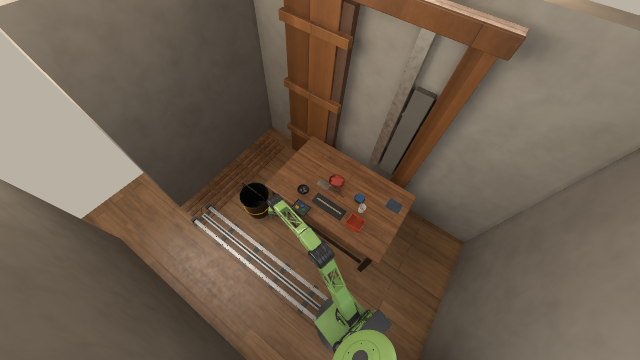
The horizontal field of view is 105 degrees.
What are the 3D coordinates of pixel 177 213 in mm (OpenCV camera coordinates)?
(-1822, 428, 3134)

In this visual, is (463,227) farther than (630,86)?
Yes

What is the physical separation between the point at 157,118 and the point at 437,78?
247.3 centimetres

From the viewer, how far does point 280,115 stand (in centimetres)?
363.1

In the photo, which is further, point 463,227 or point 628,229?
point 463,227

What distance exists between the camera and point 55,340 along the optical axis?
33.49 inches

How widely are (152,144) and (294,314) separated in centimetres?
225.3

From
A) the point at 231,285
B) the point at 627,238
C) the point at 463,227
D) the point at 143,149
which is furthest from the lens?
the point at 463,227

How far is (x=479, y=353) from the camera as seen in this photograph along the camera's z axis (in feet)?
5.72

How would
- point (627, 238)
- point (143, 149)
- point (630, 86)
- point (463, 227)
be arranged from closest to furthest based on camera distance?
point (627, 238)
point (630, 86)
point (143, 149)
point (463, 227)

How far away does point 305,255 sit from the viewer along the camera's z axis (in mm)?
2957

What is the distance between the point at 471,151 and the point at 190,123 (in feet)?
9.18

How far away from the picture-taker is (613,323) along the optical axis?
3.582 feet

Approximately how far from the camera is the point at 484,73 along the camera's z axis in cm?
163.6

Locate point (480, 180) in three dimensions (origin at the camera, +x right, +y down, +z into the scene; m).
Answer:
(1.545, 0.005, 2.360)

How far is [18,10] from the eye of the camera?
4.285 feet

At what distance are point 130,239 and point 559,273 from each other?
4007 millimetres

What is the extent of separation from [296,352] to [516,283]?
2048mm

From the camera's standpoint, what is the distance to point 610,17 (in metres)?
1.26

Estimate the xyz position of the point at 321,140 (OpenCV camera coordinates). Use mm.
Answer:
(19, -512, 3174)

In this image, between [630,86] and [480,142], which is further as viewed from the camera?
[480,142]

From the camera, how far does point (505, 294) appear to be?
1.85m

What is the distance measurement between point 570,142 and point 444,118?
2.695 ft
